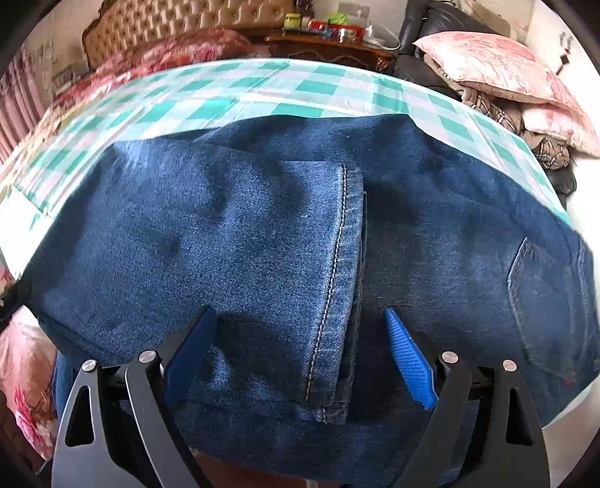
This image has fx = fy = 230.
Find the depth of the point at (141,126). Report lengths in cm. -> Roughly 24.0cm from the viewpoint.
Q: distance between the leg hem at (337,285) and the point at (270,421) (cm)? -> Best guess: 7.8cm.
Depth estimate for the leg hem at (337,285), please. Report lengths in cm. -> Close to 11.6cm.
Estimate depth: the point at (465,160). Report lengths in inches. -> Estimated at 7.0in.
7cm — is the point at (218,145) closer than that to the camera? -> No
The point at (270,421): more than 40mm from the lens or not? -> Yes
